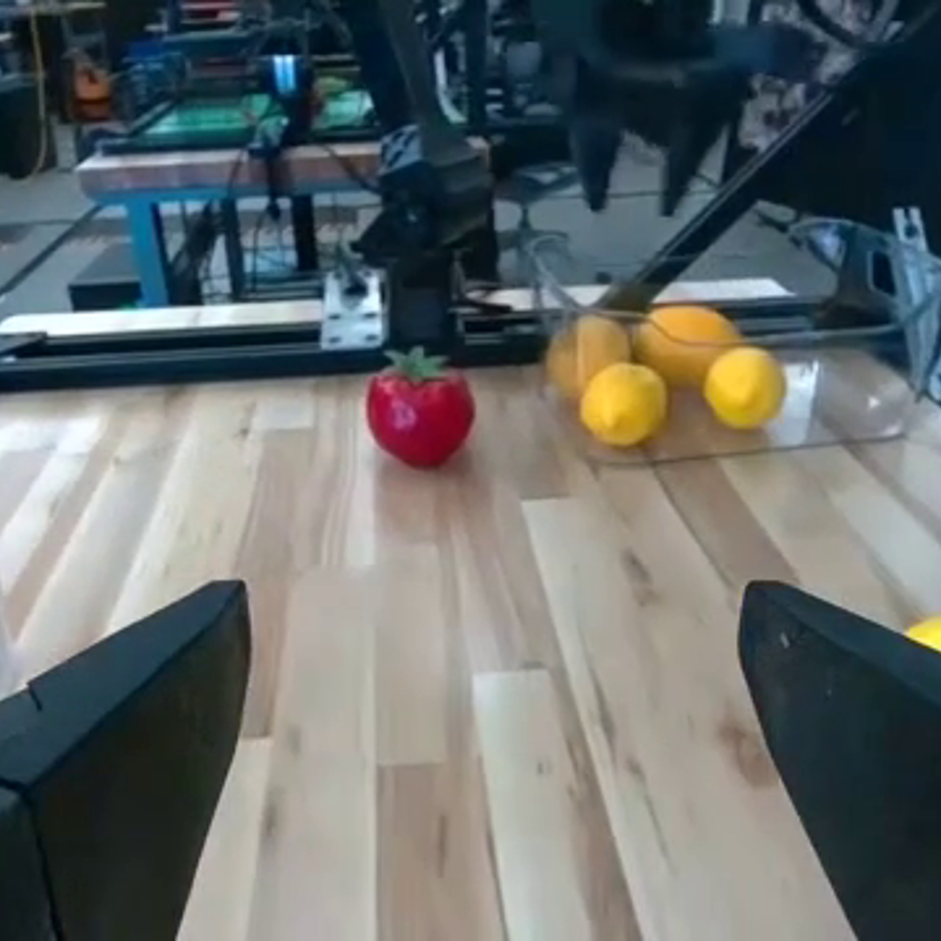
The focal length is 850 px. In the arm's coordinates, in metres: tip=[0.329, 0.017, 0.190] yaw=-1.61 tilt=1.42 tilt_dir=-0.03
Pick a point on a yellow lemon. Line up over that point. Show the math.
Yellow lemon: pixel (623, 403)
Where the gripper would land: below the picture
Gap right in the picture: about 0.102 m
Gap up in the picture: about 0.405 m
Picture right, in the arm's axes = (cos(yaw), sin(yaw)) = (cos(-1.61), sin(-1.61)) = (-0.039, -0.999)
Picture up, in the arm's axes = (-sin(yaw), cos(yaw)) = (0.999, -0.039)
Move = gap right * picture right + gap up * picture up = 0.102 * (-0.039, -0.999) + 0.405 * (0.999, -0.039) = (0.401, -0.118) m
Target = tip + move = (0.329, 0.017) + (0.401, -0.118) = (0.730, -0.101) m
Length of the move = sqrt(0.401^2 + (-0.118)^2) = 0.418 m
Lined up already (within 0.02 m)? 0.418 >= 0.02, so no
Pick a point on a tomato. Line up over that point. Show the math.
Tomato: pixel (419, 406)
Where the gripper would land: below the picture
Gap right in the picture: about -0.025 m
Gap up in the picture: about 0.389 m
Picture right, in the arm's axes = (cos(yaw), sin(yaw)) = (cos(-1.61), sin(-1.61)) = (-0.039, -0.999)
Picture up, in the arm's axes = (-sin(yaw), cos(yaw)) = (0.999, -0.039)
Move = gap right * picture right + gap up * picture up = -0.025 * (-0.039, -0.999) + 0.389 * (0.999, -0.039) = (0.390, 0.010) m
Target = tip + move = (0.329, 0.017) + (0.390, 0.010) = (0.719, 0.027) m
Length of the move = sqrt(0.390^2 + 0.010^2) = 0.390 m
Lined up already (within 0.02 m)? 0.390 >= 0.02, so no
